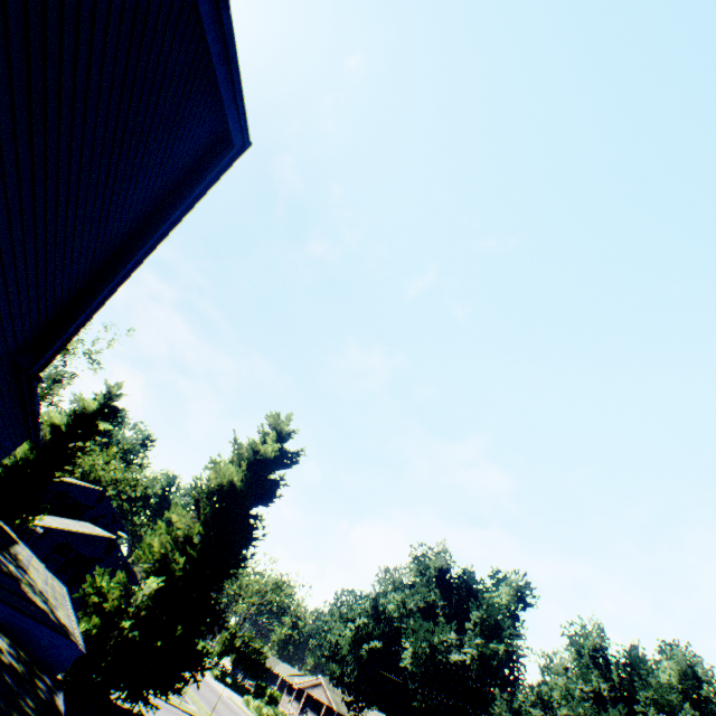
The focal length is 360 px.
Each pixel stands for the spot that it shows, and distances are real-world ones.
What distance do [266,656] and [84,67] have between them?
79.6 meters

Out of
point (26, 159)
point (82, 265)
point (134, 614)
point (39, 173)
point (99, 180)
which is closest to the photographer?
point (26, 159)

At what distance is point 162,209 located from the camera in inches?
290

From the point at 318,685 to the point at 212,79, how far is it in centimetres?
6750

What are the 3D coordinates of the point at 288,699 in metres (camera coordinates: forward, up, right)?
(58.62, -55.97, -11.45)

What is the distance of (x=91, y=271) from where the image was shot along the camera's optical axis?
7355 millimetres

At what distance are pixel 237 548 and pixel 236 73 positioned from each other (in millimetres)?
21487

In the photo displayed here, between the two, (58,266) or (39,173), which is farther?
(58,266)

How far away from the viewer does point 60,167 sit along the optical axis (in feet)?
14.8

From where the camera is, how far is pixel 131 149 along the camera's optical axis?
530cm

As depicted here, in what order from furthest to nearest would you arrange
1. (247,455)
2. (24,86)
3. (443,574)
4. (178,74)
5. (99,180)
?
(443,574), (247,455), (99,180), (178,74), (24,86)

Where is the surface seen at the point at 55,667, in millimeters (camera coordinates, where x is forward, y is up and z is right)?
(6547, -5657, -5534)

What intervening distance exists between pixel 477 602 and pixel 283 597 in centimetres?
5573

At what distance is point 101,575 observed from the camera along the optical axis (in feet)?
57.2

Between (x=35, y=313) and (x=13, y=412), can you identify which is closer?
(x=35, y=313)

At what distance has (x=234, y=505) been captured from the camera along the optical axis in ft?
66.5

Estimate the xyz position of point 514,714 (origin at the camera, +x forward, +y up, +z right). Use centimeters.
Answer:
(4634, -4613, 2020)

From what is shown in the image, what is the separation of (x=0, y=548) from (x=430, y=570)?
41737 mm

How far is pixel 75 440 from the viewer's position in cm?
3050

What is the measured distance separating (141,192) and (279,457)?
60.2 ft

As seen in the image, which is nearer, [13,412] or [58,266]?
[58,266]

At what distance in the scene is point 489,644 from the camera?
1350 inches

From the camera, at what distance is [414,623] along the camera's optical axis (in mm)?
33500
